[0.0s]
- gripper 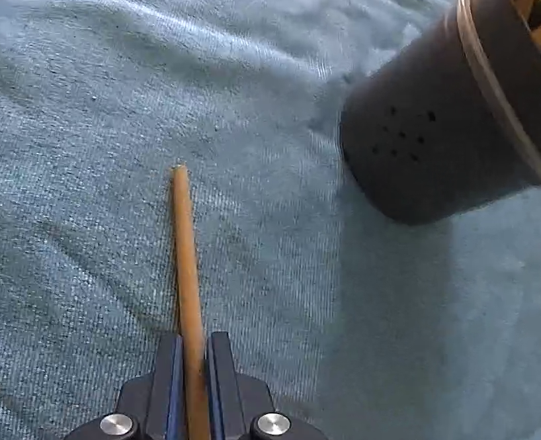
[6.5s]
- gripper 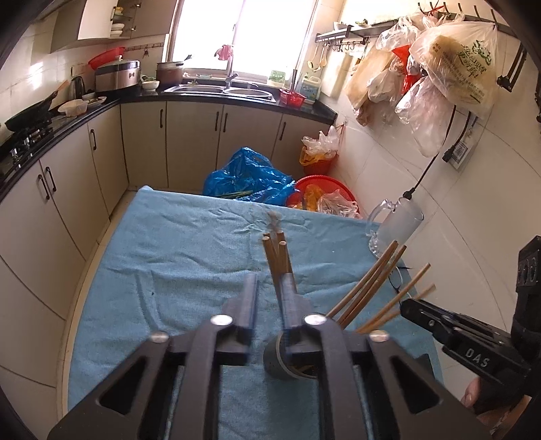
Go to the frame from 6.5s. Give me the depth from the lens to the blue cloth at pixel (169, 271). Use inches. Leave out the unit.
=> 12.6
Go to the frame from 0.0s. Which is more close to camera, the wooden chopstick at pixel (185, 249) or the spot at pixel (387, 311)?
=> wooden chopstick at pixel (185, 249)
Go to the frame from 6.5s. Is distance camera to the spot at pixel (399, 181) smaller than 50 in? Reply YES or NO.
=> YES
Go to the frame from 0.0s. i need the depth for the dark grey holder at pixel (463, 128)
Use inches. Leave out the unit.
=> 4.9
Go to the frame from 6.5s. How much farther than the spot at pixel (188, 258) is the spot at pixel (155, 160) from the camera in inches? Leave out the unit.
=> 36.4
